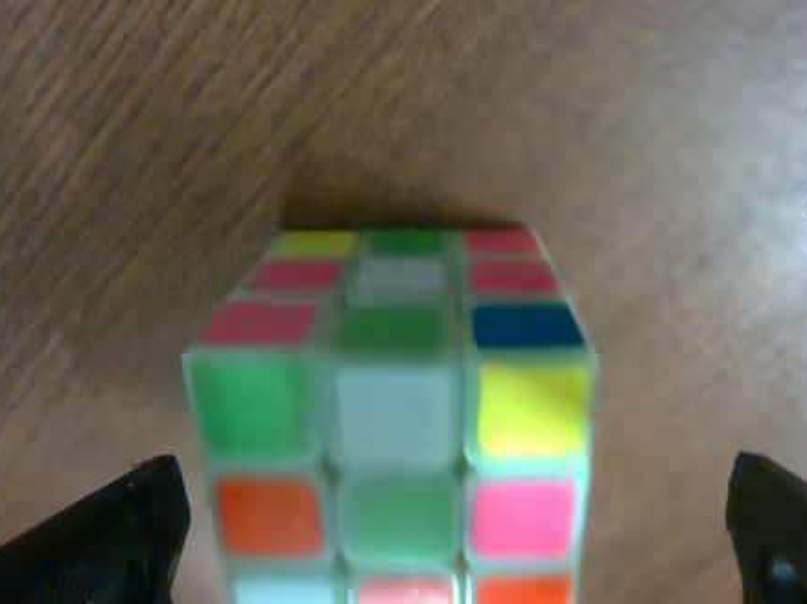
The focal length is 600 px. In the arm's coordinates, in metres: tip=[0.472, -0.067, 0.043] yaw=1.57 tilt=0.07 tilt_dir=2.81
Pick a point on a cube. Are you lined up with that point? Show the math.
Cube: pixel (395, 404)
Going straight down, the gripper lands at: (441, 489)
Gap right in the picture: about -0.006 m
Gap up in the picture: about 0.021 m
Picture right, in the arm's axes = (cos(yaw), sin(yaw)) = (cos(1.57), sin(1.57)) = (0.001, 1.000)
Picture up, in the arm's axes = (-sin(yaw), cos(yaw)) = (-1.000, 0.001)
Move = gap right * picture right + gap up * picture up = -0.006 * (0.001, 1.000) + 0.021 * (-1.000, 0.001) = (-0.021, -0.006) m
Target = tip + move = (0.472, -0.067) + (-0.021, -0.006) = (0.451, -0.073) m
Distance to move = sqrt((-0.021)^2 + (-0.006)^2) = 0.022 m
Lined up (within 0.02 m)? 0.022 >= 0.02, so no
